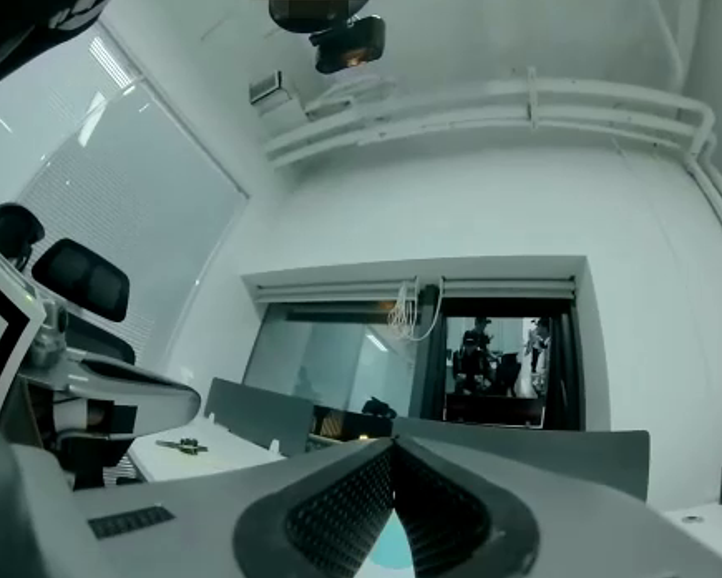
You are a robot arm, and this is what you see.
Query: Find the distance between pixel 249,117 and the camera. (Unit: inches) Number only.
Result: 71.8
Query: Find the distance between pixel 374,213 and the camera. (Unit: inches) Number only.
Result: 62.0
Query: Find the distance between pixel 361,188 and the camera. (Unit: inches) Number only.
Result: 70.8
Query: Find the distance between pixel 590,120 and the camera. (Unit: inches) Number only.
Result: 42.6
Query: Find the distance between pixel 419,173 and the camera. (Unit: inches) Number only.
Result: 64.5
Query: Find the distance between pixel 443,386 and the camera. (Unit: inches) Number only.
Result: 52.4
